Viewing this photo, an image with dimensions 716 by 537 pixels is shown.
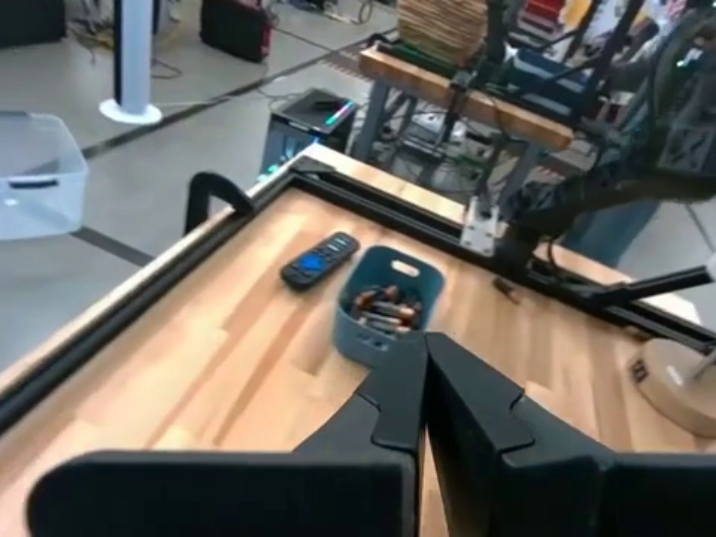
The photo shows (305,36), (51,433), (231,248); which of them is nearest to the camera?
(51,433)

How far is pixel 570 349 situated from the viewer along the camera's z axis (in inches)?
25.28

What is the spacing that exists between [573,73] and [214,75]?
260.1cm

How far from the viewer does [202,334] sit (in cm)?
49.4

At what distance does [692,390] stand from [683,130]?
367mm

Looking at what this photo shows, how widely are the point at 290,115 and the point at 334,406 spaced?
1629mm

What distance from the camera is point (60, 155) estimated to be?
74.77 inches

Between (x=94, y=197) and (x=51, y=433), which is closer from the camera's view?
(x=51, y=433)

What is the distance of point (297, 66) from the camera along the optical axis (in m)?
4.15

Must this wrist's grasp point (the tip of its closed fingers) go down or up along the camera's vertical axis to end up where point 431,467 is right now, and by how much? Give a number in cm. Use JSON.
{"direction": "down", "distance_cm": 16.4}

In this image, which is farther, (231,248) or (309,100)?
(309,100)

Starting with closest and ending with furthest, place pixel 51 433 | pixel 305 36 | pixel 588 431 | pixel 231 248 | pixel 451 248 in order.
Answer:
1. pixel 51 433
2. pixel 588 431
3. pixel 231 248
4. pixel 451 248
5. pixel 305 36

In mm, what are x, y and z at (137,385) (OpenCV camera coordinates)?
(-192, 103, 431)

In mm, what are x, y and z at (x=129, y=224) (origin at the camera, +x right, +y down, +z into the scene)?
(-904, -174, 1959)

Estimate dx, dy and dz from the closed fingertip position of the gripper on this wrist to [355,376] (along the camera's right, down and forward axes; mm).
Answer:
(-18, 93, 398)

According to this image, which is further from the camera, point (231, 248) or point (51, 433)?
point (231, 248)

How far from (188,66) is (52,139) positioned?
1814 mm

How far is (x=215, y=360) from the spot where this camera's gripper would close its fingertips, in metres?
0.40

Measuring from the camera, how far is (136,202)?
6.846ft

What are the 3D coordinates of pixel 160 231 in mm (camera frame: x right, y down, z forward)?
(-788, -146, 1976)

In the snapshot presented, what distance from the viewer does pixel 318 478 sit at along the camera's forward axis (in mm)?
35

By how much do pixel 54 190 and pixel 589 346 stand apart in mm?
1780

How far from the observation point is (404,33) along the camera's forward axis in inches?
73.83

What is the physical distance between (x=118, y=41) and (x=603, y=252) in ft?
8.15

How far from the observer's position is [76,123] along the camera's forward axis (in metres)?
2.48

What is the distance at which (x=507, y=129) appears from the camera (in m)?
1.66

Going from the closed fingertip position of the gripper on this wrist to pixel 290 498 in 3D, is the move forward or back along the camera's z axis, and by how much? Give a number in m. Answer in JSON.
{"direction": "back", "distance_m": 0.073}
